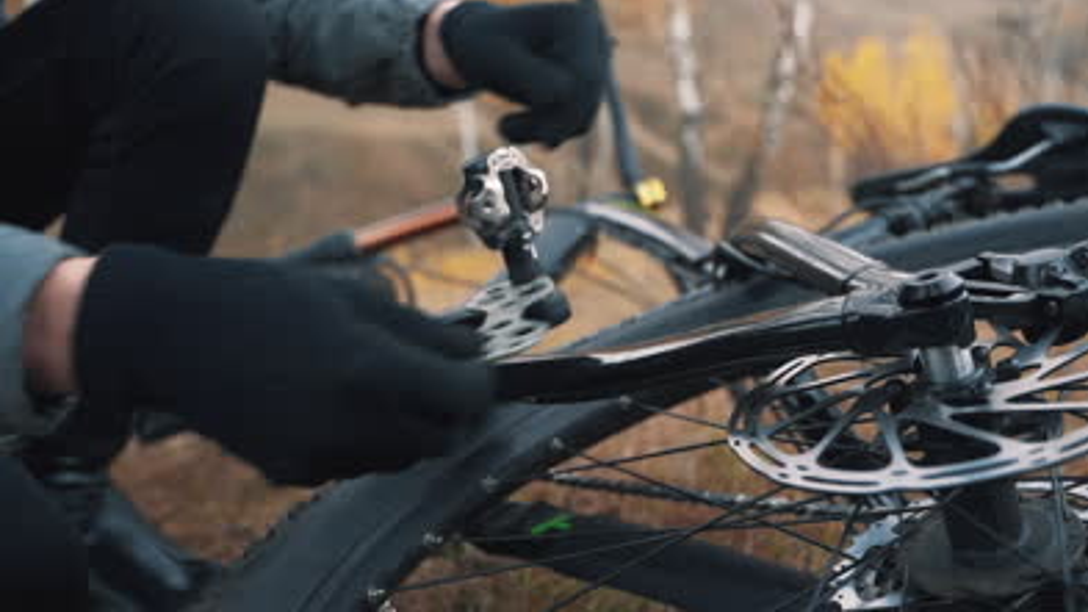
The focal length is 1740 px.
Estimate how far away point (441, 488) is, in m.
0.752
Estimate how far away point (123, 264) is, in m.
0.577
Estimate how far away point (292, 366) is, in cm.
55.8
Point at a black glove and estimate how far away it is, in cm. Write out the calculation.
Position in the image: (275, 364)
Edge pixels: (81, 314), (485, 408)
Apparent size = sqrt((485 - 81)**2 + (408 - 314)**2) = 415 px
Actual size ~ 13.4 cm
Depth = focal length * actual size / apparent size = 1740 * 13.4 / 415 = 56.2 cm
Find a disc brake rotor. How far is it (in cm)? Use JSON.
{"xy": [984, 422], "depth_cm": 61.6}
